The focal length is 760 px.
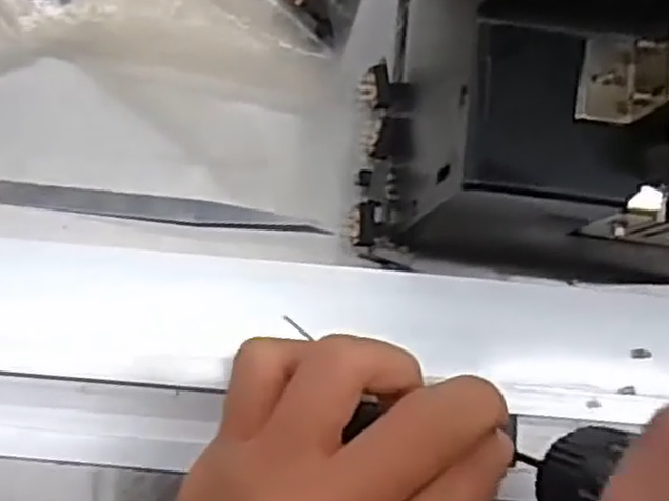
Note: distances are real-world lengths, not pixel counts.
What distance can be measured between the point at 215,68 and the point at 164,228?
0.071 m

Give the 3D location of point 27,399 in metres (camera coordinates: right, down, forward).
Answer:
(-0.103, 0.050, 0.240)

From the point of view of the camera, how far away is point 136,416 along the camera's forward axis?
0.830 feet

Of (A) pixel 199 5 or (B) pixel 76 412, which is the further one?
(A) pixel 199 5

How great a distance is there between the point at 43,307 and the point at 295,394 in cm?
10.6

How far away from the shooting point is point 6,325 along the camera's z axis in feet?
0.836

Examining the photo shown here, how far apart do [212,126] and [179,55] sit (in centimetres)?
3.2

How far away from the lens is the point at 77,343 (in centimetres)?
25.9

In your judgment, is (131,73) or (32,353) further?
(131,73)

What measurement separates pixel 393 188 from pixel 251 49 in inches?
3.18

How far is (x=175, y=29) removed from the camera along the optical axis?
0.309 meters

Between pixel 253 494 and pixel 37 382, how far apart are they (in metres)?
0.090

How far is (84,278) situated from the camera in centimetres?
27.5

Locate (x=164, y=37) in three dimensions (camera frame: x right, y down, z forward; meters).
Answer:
(-0.070, -0.086, 0.309)

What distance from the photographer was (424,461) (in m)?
0.208

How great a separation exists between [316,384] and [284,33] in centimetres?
16.2

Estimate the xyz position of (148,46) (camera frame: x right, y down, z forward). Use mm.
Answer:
(-77, -82, 307)

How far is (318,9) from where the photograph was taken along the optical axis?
317 mm

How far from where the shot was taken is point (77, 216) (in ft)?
0.943

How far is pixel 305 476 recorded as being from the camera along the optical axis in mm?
202
